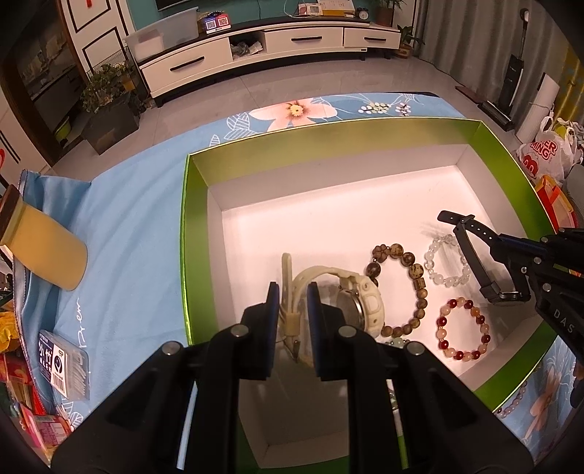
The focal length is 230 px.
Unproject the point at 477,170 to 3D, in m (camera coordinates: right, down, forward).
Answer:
(0.204, -0.067, 0.176)

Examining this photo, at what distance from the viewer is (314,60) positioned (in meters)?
1.363

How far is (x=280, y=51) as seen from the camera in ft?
3.927

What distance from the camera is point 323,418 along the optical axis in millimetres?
114

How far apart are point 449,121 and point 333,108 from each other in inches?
6.53

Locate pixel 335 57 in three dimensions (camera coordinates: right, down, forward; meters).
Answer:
(0.349, -1.392, 1.370)

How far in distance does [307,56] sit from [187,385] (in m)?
1.870

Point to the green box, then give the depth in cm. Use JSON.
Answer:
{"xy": [195, 233], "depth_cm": 12.0}

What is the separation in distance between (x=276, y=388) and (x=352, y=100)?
35.1 centimetres

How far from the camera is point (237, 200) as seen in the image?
0.603 feet

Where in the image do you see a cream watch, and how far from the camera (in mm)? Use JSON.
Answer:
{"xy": [360, 301], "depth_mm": 118}

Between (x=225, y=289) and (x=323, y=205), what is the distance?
105 millimetres

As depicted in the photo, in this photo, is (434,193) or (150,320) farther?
(434,193)

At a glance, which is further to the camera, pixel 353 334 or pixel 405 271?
pixel 405 271

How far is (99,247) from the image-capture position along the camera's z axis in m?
0.188

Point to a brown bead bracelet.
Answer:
(400,288)

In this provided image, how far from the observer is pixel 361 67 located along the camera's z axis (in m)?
1.350

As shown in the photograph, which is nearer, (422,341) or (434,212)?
(422,341)

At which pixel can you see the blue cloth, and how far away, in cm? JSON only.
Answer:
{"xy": [128, 226], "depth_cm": 19.7}

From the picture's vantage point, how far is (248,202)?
190 mm

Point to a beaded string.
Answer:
[515,401]

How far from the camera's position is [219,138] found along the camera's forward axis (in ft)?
0.822
